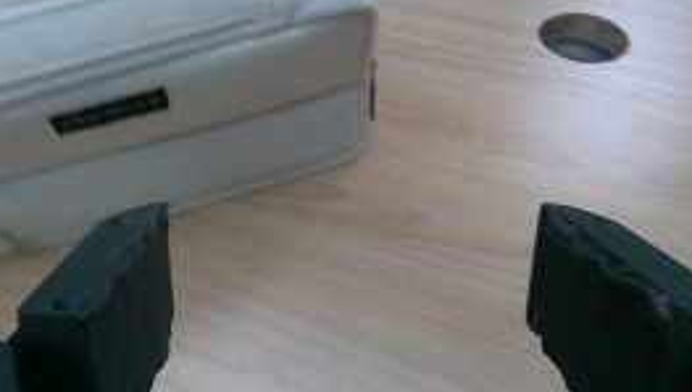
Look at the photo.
**Question:** Can you tell how far the point at (24, 364) is from the camera? [centimetres] Digits only.
**Answer:** 6.6

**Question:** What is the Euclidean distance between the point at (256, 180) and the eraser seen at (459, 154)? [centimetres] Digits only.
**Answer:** Not in frame.

**Question:** Give a pixel on the pouch, and its distance along the optical axis in centimetres.
**Answer:** (90, 74), 18.6cm

